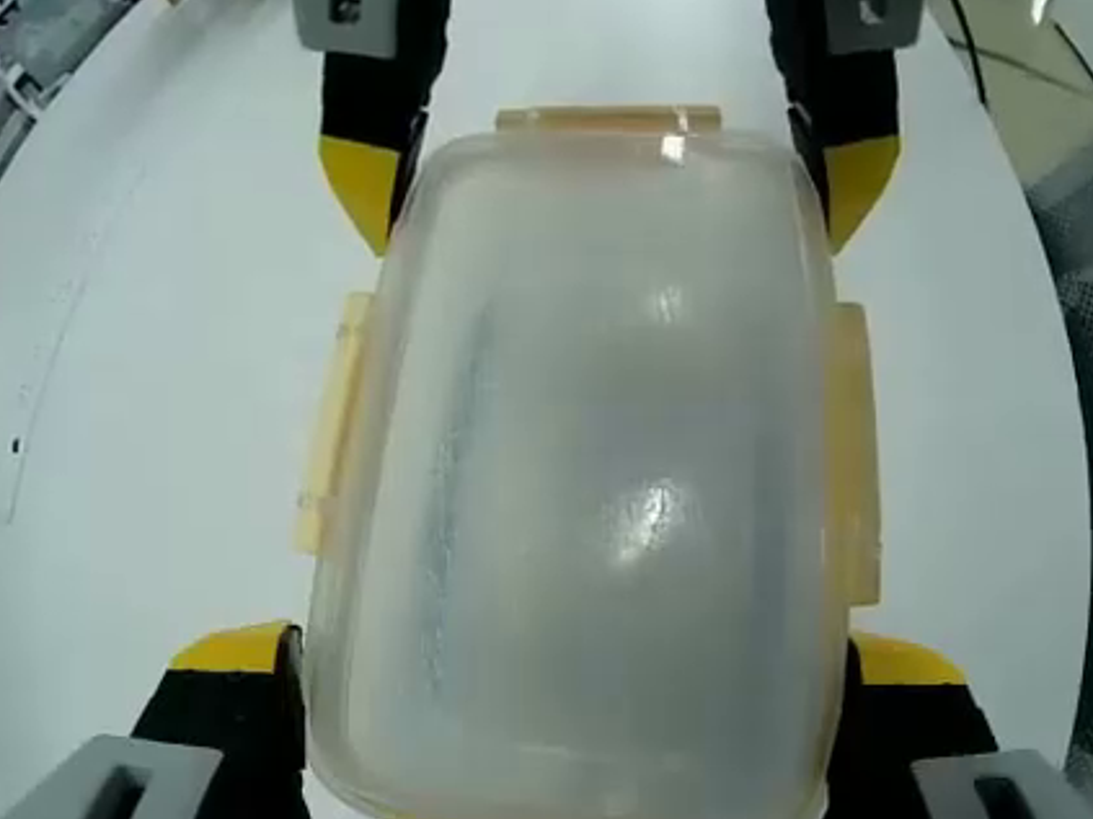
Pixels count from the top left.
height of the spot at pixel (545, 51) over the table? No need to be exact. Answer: 0.00 metres
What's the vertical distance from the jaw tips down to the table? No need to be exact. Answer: 0.04 metres
